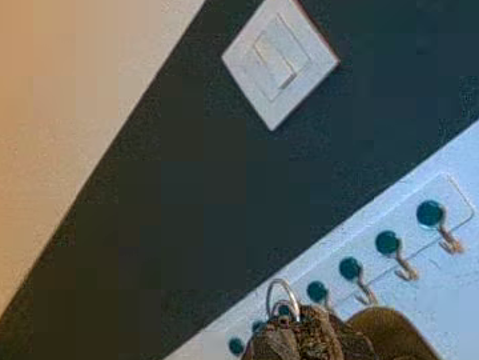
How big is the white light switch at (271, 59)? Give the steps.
Physical span: about 7.5 cm
Edges: (240, 91), (310, 22)
Span in pixels = sqrt((310 - 240)^2 + (91 - 22)^2) = 98 px
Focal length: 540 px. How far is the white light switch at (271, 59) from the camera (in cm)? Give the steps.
Depth = focal length * physical span / span in pixels = 540 * 7.5 / 98 = 41.3 cm
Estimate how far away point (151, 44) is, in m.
0.465
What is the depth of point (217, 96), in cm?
44.5
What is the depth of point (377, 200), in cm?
39.1
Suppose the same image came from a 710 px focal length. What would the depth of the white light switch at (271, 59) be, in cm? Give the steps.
Depth = focal length * physical span / span in pixels = 710 * 7.5 / 98 = 54.3 cm
